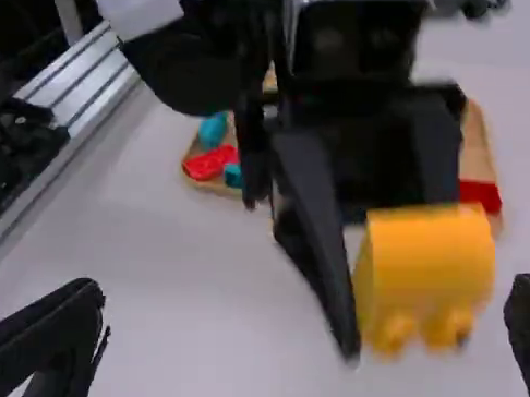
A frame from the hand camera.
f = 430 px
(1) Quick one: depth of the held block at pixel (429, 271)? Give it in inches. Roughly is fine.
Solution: 4 inches
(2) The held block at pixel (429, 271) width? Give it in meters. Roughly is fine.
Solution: 0.04 meters
